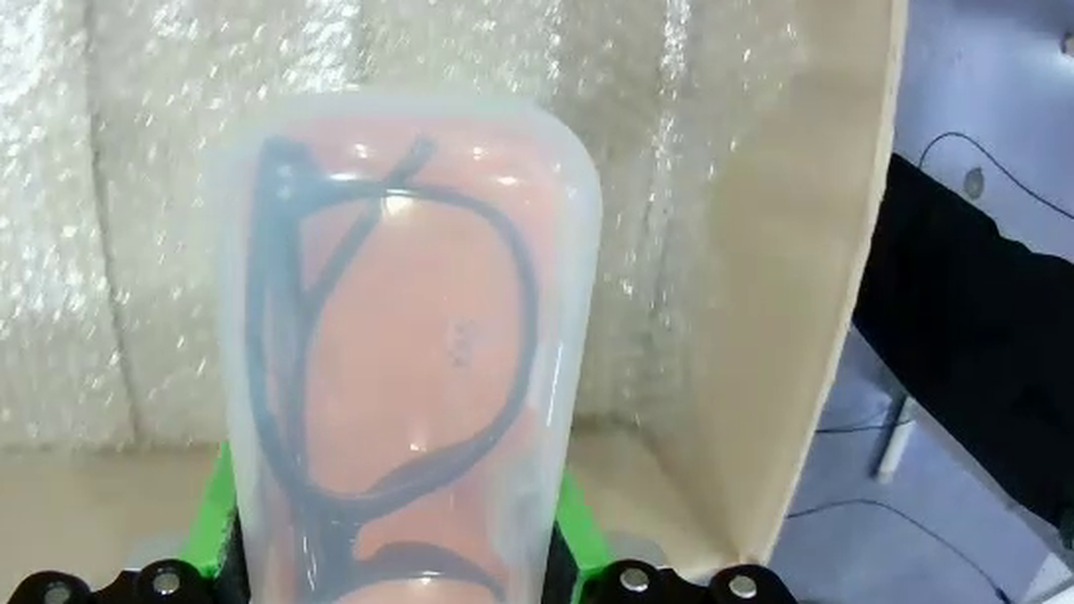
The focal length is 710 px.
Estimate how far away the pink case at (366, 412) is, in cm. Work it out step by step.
Real span ≈ 5.6 cm
Edges: (230, 408), (570, 418)
Span in the image = √((570 − 230)² + (418 − 408)²) = 340 px
Depth = focal length × real span ÷ span in the image = 710 × 5.6 ÷ 340 = 11.7 cm
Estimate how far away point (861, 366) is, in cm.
150.0
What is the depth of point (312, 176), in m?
0.103
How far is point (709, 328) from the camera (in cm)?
24.8
